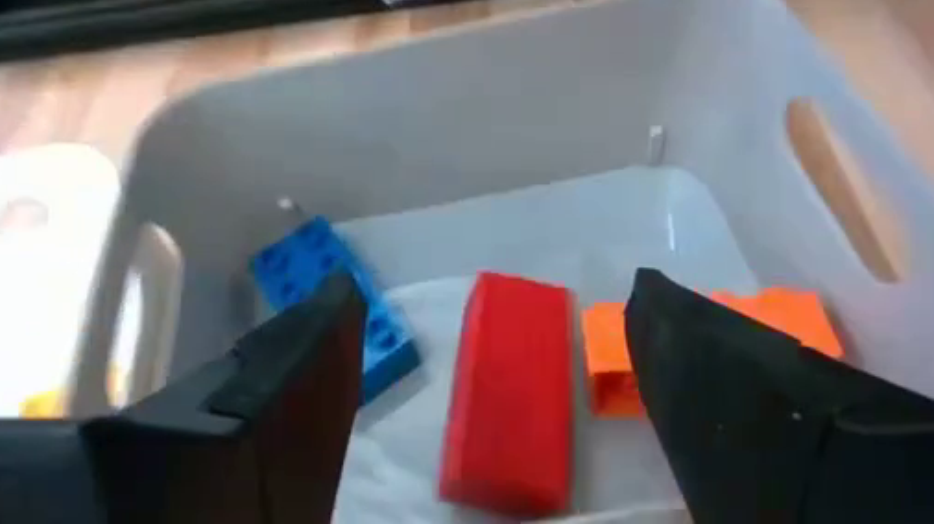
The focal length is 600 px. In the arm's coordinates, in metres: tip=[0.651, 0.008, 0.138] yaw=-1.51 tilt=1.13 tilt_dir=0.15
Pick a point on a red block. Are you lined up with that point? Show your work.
Red block: pixel (506, 397)
Spot straight below the gripper: (525, 446)
Gap right in the image ≈ -0.004 m
Gap up in the image ≈ 0.012 m
Image right, in the arm's axes = (cos(yaw), sin(yaw)) = (cos(-1.51), sin(-1.51)) = (0.061, -0.998)
Image up, in the arm's axes = (-sin(yaw), cos(yaw)) = (0.998, 0.061)
Move = gap right · image right + gap up · image up = -0.004 · (0.061, -0.998) + 0.012 · (0.998, 0.061) = (0.012, 0.005) m
Goal = tip + move = (0.651, 0.008) + (0.012, 0.005) = (0.663, 0.013) m
Distance to move = √(0.012² + 0.005²) = 0.013 m
Lined up (within 0.02 m)? 0.013 < 0.02, so yes
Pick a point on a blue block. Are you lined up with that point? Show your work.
Blue block: pixel (303, 257)
Spot straight below the gripper: (525, 446)
Gap right in the image ≈ -0.072 m
Gap up in the image ≈ 0.071 m
Image right, in the arm's axes = (cos(yaw), sin(yaw)) = (cos(-1.51), sin(-1.51)) = (0.061, -0.998)
Image up, in the arm's axes = (-sin(yaw), cos(yaw)) = (0.998, 0.061)
Move = gap right · image right + gap up · image up = -0.072 · (0.061, -0.998) + 0.071 · (0.998, 0.061) = (0.066, 0.076) m
Goal = tip + move = (0.651, 0.008) + (0.066, 0.076) = (0.717, 0.084) m
Distance to move = √(0.066² + 0.076²) = 0.101 m
Lined up (within 0.02 m)? 0.101 ≥ 0.02, so no
